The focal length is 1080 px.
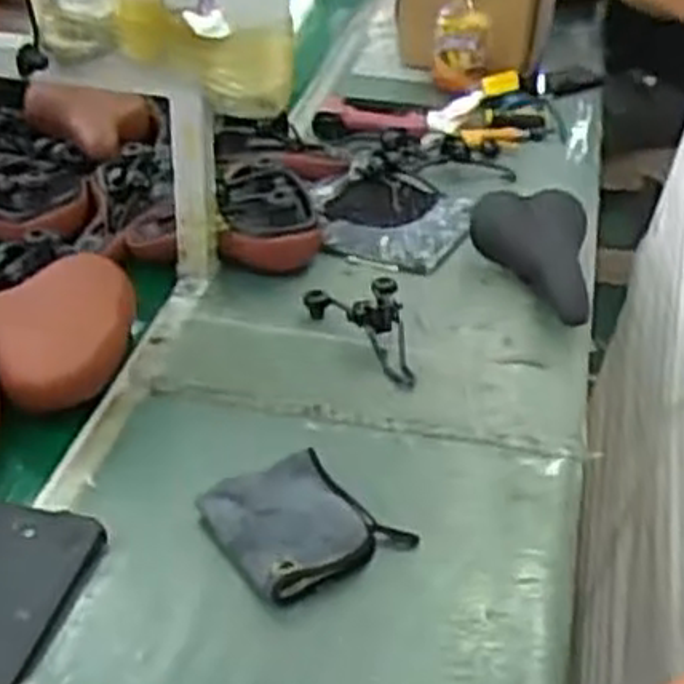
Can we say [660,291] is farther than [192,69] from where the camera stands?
Yes

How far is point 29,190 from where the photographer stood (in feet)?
4.994

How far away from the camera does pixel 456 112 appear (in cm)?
181.9

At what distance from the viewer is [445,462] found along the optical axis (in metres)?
1.145

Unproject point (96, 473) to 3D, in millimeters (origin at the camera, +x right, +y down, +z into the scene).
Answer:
(-254, 137, 1134)

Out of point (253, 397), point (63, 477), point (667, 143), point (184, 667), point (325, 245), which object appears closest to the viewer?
point (184, 667)

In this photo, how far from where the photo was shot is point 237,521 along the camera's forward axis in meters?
1.045

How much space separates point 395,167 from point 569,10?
0.722 metres

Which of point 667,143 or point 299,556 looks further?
point 667,143

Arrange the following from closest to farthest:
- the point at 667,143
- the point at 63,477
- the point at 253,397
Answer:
the point at 63,477 < the point at 253,397 < the point at 667,143

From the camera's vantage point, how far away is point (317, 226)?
1.488 metres

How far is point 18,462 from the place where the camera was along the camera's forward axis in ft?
3.839

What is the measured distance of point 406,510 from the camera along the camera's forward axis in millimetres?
1074

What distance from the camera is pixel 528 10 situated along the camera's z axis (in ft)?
6.488

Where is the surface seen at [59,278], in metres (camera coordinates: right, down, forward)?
(-0.316, -0.071, 1.222)

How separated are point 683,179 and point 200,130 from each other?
68.9cm

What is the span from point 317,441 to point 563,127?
2.968 feet

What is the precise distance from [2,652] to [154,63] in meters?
0.696

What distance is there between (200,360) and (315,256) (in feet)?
0.835

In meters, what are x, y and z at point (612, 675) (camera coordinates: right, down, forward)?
(0.369, 0.453, 1.474)

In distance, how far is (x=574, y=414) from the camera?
121.1 centimetres

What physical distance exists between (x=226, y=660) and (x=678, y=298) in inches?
33.86

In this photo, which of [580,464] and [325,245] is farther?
[325,245]
